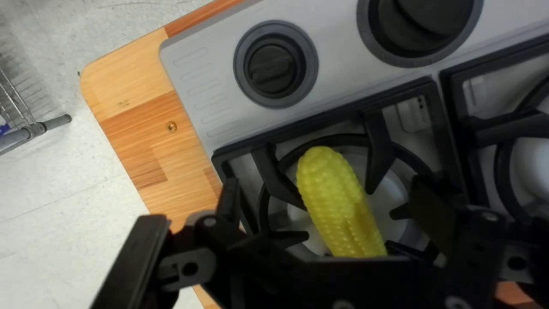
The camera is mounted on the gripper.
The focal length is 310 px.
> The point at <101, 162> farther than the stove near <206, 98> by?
73.5 cm
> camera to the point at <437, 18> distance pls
14.8 cm
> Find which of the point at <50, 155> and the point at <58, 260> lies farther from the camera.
The point at <58, 260>
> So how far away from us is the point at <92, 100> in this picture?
23.0 cm
